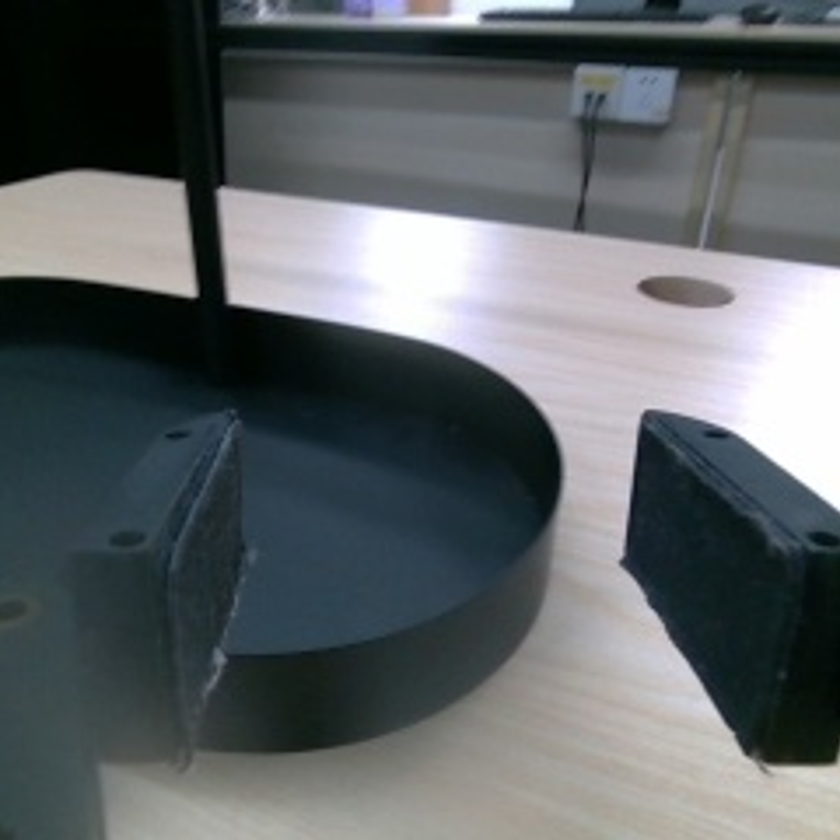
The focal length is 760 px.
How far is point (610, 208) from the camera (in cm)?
137.7
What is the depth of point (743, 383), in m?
0.31
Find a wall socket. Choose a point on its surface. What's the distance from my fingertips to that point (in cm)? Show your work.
Where the fingertips would meet: at (429, 478), depth ≈ 11.2 cm
Wall socket: at (635, 89), depth ≈ 126.8 cm
Ahead = object depth − fingertip depth = 126.8 − 11.2 = 115.6 cm
Right of the fingertips ≈ 44.0 cm
Down from the fingertips ≈ -56.7 cm
Straight-line distance = √(ahead² + right² + down²) = √(115.6² + 44.0² + (-56.7)²) = 136.1 cm
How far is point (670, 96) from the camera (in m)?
1.25
